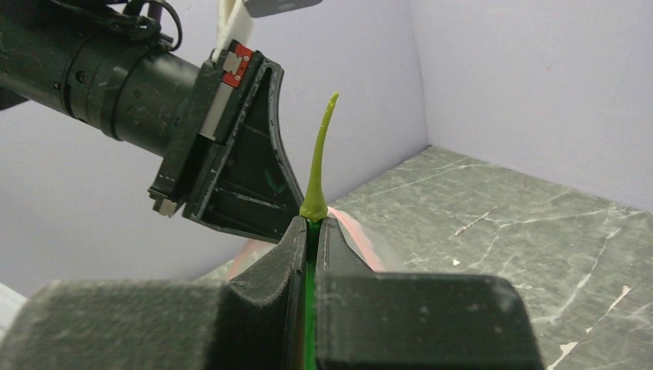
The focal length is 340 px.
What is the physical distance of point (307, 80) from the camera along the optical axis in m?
0.68

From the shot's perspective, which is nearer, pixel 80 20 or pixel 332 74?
pixel 80 20

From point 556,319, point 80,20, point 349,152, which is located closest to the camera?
point 80,20

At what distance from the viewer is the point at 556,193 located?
594mm

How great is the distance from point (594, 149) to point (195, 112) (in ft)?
2.04

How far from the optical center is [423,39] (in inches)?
29.67

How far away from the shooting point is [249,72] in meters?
0.17

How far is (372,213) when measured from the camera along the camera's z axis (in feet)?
2.29

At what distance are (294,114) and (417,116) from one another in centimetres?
34.4

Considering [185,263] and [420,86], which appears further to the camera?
[420,86]

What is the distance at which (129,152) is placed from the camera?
0.56 meters

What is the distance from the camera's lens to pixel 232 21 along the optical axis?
157mm

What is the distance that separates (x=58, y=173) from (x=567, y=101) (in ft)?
2.71

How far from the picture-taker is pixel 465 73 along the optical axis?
69.6 cm

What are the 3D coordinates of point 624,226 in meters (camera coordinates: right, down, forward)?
(0.438, 0.064, 0.494)

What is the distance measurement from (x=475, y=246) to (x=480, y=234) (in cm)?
3.0

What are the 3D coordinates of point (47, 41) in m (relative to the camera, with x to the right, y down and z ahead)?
(-0.137, -0.068, 0.159)
